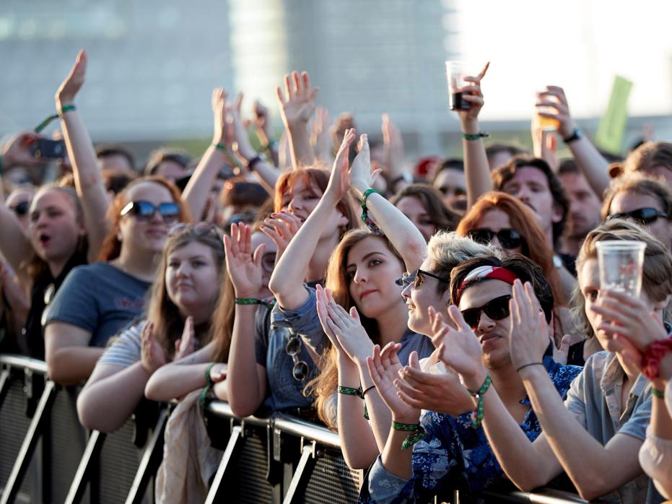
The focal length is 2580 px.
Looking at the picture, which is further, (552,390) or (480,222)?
(480,222)

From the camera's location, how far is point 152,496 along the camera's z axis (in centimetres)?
1212

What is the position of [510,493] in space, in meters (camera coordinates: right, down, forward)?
(0.52, 0.72, 7.63)

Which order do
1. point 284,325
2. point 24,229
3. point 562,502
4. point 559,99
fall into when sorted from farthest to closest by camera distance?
point 24,229 > point 559,99 > point 284,325 > point 562,502

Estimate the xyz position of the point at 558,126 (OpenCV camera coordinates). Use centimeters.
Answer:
(122, -68, 1407)

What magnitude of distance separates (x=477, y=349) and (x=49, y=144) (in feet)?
37.8

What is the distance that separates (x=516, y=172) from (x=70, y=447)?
2856 millimetres

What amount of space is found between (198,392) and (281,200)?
1128 mm

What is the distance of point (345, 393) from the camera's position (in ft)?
29.7

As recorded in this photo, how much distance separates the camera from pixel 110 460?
13079mm

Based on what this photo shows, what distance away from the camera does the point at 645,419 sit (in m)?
7.32

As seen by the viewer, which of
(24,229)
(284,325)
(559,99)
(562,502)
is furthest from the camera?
(24,229)

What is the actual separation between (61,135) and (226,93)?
17.0 ft

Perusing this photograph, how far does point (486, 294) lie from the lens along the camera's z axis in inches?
325

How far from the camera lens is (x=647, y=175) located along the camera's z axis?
510 inches

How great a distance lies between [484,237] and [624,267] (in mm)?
5116

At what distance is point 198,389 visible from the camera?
11.7 meters

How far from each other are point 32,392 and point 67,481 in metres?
0.90

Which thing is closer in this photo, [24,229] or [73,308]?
[73,308]

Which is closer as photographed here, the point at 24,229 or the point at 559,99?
the point at 559,99

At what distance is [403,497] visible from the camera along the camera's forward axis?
825 cm

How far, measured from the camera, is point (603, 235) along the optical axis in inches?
333

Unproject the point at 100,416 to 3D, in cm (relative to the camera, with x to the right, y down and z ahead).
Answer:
(-114, 80, 1255)
